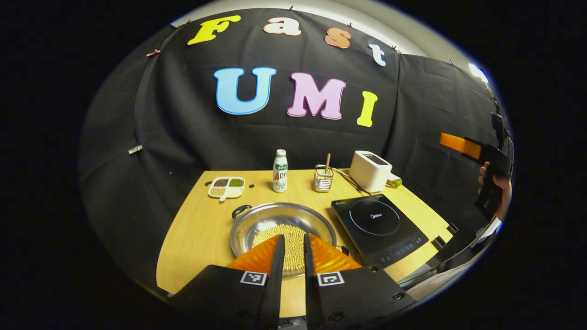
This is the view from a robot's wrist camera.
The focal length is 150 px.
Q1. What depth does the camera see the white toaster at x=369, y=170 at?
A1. Roughly 0.638 meters from the viewpoint.

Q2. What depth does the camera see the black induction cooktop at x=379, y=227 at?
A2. Roughly 0.384 meters from the viewpoint.

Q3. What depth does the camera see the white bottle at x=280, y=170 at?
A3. Roughly 0.595 meters from the viewpoint.

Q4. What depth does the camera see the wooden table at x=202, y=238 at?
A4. Roughly 0.344 meters from the viewpoint.

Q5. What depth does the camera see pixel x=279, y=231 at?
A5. Roughly 0.418 meters from the viewpoint.

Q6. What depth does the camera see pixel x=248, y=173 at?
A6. Roughly 0.783 meters from the viewpoint.

